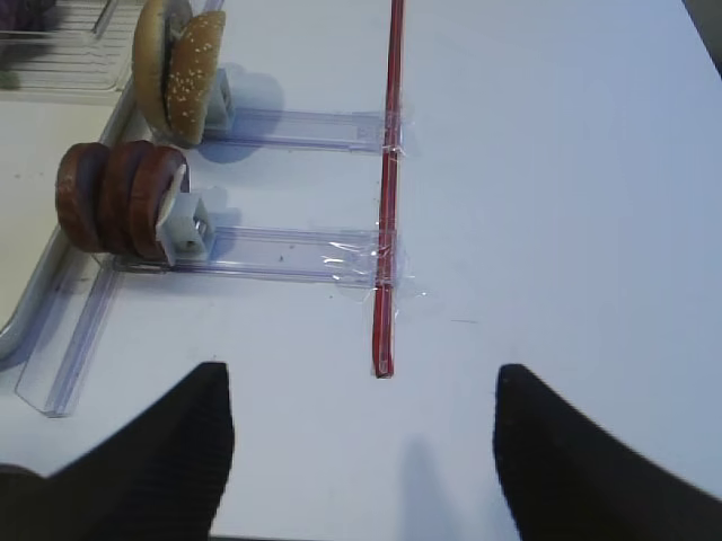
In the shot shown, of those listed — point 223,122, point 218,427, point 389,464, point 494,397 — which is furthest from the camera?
point 223,122

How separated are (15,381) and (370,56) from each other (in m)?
0.347

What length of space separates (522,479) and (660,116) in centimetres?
41.2

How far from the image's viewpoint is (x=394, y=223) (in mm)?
362

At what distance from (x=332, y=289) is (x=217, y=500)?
22.4 centimetres

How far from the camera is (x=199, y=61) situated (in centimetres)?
33.1

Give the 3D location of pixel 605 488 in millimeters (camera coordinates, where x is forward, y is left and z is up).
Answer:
(73, -32, -31)

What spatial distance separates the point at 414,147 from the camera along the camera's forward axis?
1.326 feet

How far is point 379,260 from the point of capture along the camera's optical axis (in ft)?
1.129

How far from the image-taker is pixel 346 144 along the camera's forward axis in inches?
15.90

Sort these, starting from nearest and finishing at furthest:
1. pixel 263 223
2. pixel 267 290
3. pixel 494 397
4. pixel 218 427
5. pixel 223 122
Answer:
pixel 218 427
pixel 494 397
pixel 267 290
pixel 263 223
pixel 223 122

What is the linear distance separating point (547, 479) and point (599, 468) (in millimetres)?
14

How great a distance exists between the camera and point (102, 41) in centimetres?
46.2

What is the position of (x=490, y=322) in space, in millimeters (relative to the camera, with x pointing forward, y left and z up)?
(320, -73, -41)

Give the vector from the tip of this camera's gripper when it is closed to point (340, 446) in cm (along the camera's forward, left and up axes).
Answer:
(15.8, 1.2, -6.4)

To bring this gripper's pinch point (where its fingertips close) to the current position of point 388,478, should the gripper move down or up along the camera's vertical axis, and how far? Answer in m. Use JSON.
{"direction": "down", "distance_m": 0.077}

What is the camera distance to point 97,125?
0.407 meters

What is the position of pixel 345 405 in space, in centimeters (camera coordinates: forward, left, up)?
(29.0, 1.0, -8.0)

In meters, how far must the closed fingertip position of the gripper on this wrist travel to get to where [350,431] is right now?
0.173

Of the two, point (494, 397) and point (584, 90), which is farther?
point (584, 90)

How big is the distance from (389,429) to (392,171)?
0.183 m

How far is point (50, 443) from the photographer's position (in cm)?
27.6

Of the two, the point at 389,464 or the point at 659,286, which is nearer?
the point at 389,464

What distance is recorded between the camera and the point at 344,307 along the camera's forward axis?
0.324 meters

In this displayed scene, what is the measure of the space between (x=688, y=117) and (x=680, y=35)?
0.114 meters

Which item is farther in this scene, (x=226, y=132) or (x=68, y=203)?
(x=226, y=132)

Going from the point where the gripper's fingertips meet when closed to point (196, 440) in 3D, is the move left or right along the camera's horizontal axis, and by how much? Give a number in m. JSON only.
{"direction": "left", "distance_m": 0.029}
